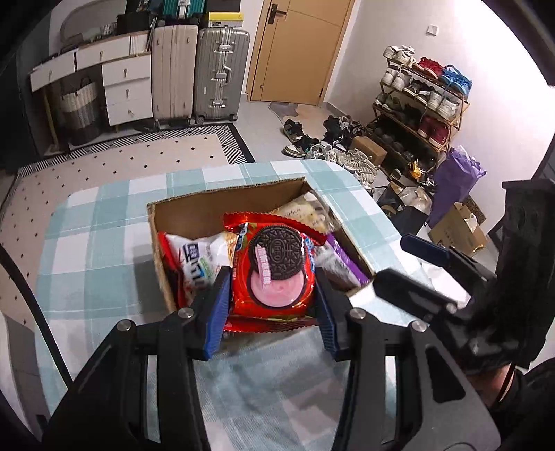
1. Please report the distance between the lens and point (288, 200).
around 11.4in
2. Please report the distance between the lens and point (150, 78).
around 39.9in
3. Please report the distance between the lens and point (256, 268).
around 3.9in
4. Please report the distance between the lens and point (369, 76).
around 63.6in
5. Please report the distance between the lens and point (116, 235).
around 10.9in
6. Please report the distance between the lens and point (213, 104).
around 53.4in
